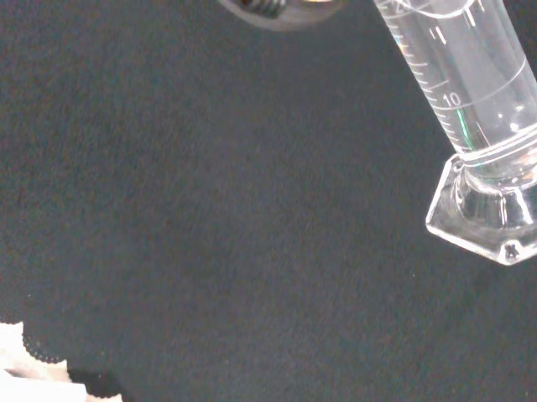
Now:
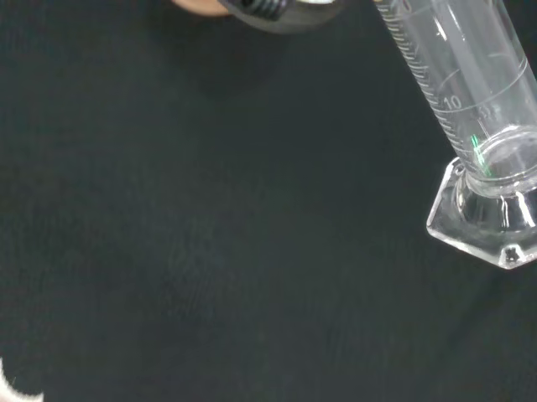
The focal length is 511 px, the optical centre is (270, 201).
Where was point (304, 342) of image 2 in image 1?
[313, 280]
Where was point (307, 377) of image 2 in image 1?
[314, 318]
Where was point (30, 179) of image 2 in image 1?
[4, 83]
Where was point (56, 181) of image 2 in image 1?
[34, 86]
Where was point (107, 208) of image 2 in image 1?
[93, 121]
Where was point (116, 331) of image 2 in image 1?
[103, 260]
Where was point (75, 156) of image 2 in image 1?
[56, 57]
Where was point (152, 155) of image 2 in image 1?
[145, 59]
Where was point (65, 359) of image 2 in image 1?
[46, 289]
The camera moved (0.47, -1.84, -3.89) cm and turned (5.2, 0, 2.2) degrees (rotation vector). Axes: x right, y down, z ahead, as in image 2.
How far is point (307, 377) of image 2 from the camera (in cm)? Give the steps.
Same point in image 1: (314, 318)
Lens distortion: small
Without the rotation = (314, 318) rotated by (-5.2, 0, -2.2) degrees = (321, 366)
Shift in x = 321 − 307 = 14 px
Pixels from centre = 321 − 270 = 51 px
Depth = (focal length × move right − pixels from centre × move ahead) ÷ shift = (511 × 0.47 − 51 × (-3.89)) ÷ 14 = (240.17 − (-198.39)) ÷ 14 = 438.56 ÷ 14 = 31.3 cm
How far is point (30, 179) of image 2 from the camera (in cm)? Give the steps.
Same point in image 1: (4, 83)
Lens distortion: small
Without the rotation = (4, 83) rotated by (-5.2, 0, -2.2) degrees = (5, 141)
Shift in y = 141 − 179 = -38 px
Pixels from centre = 141 − 201 = -60 px
Depth = (focal length × move down − pixels from centre × move ahead) ÷ shift = (511 × (-1.84) − (-60) × (-3.89)) ÷ (-38) = (-940.24 − 233.4) ÷ (-38) = -1173.64 ÷ (-38) = 30.9 cm
